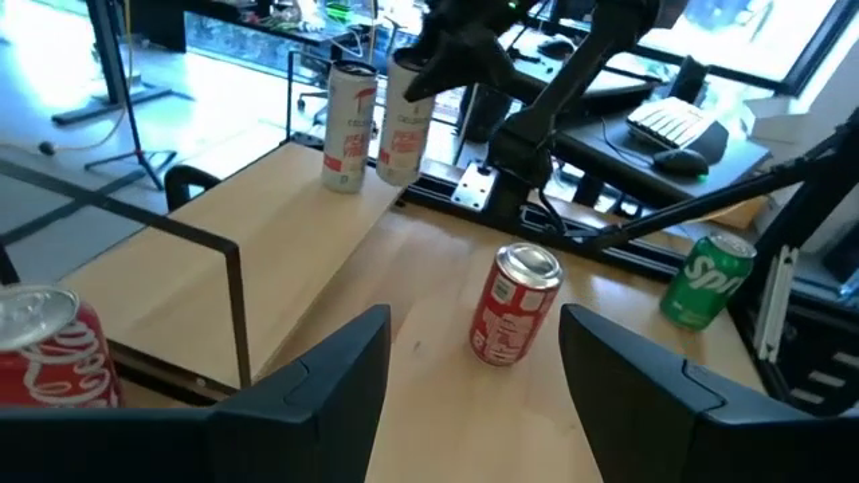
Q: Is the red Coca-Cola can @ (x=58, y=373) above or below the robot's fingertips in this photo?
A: Below.
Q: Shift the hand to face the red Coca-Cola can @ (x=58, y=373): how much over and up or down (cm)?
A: Left: 22.6 centimetres, then down: 9.8 centimetres.
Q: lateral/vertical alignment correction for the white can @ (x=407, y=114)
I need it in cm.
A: Left: 4.1 centimetres, then up: 2.7 centimetres.
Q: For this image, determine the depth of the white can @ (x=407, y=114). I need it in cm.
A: About 49.4 centimetres.
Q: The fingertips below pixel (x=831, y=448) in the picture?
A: No.
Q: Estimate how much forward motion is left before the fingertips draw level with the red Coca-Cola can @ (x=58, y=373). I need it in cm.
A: About 11.0 centimetres.
